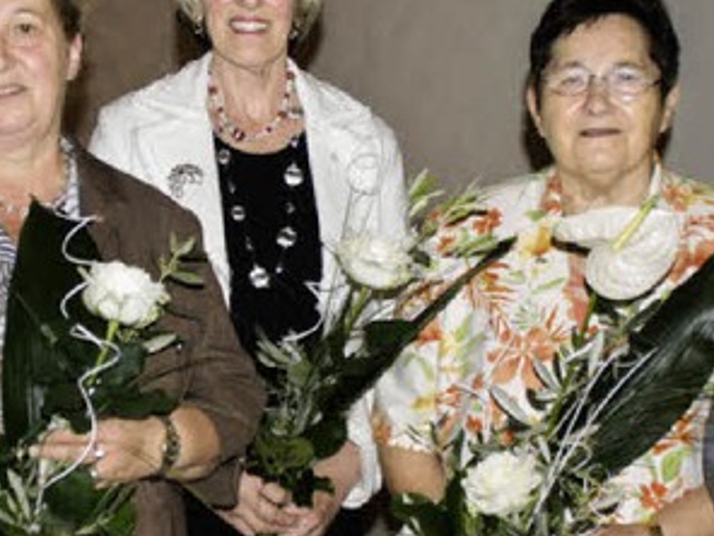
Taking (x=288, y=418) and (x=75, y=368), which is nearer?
(x=75, y=368)

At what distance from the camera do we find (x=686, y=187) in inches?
109

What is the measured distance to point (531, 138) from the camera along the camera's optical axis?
194 inches

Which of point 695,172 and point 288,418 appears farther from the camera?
point 695,172

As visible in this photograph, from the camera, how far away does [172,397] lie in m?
2.44

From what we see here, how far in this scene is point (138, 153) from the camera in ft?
10.2

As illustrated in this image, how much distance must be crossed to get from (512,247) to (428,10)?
281 centimetres

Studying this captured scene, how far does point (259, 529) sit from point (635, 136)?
0.94m

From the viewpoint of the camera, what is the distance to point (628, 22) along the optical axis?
2.70 metres

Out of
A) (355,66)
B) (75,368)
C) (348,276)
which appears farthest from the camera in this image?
(355,66)

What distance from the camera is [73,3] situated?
264cm

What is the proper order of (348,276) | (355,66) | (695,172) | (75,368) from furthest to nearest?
(355,66)
(695,172)
(348,276)
(75,368)

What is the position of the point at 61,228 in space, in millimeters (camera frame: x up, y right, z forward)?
(57, -420, 2327)

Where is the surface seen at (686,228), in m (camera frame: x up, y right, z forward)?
(0.06, 0.54, 2.69)

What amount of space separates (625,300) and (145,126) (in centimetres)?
111

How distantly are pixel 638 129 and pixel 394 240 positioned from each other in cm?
44

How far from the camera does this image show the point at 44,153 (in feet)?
8.46

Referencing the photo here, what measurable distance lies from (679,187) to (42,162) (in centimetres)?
105

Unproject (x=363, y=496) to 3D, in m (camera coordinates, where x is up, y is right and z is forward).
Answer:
(-0.43, 0.01, 3.12)

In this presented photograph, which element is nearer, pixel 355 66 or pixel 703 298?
pixel 703 298

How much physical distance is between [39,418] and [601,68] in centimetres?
108

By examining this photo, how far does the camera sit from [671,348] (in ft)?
7.99

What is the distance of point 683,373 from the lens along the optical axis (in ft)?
8.00
